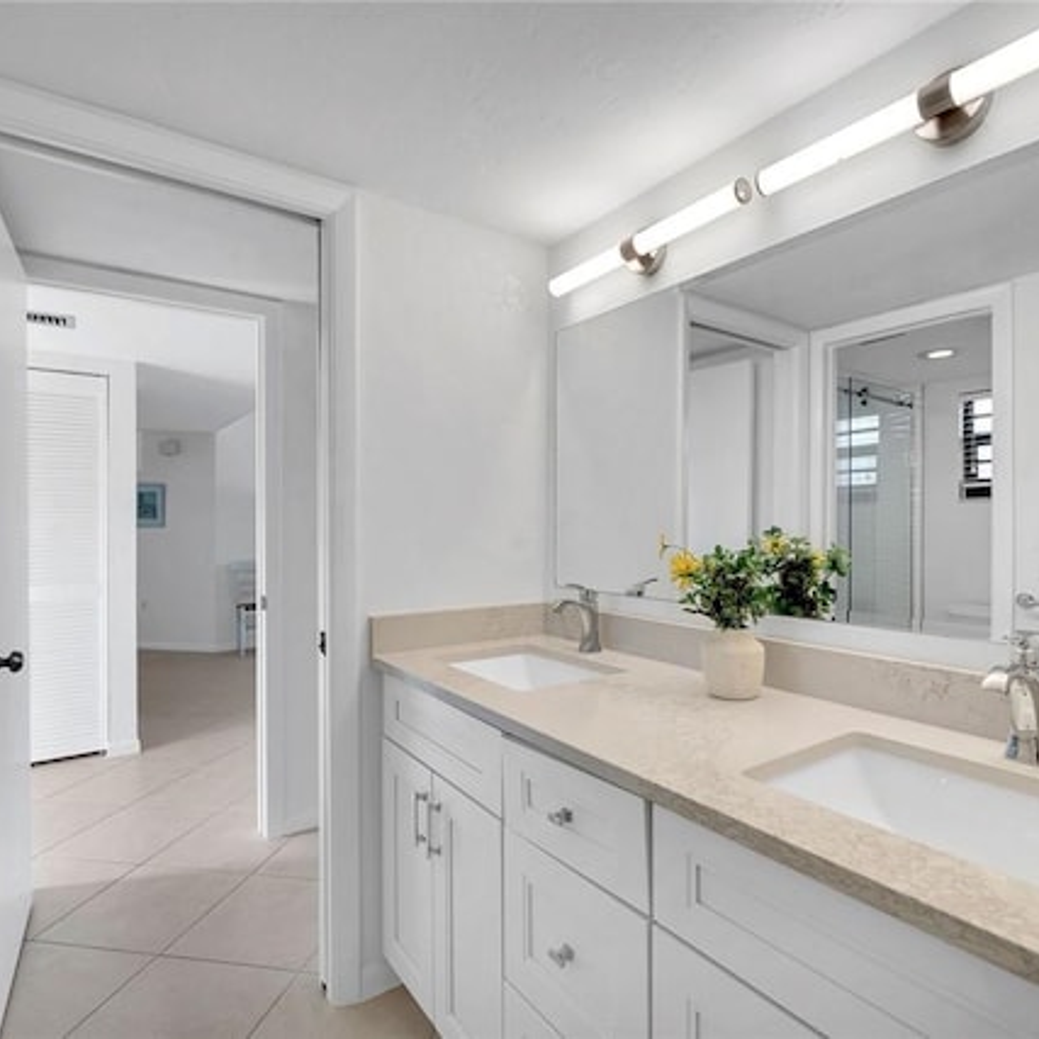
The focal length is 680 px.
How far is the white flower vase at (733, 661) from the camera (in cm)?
140.8
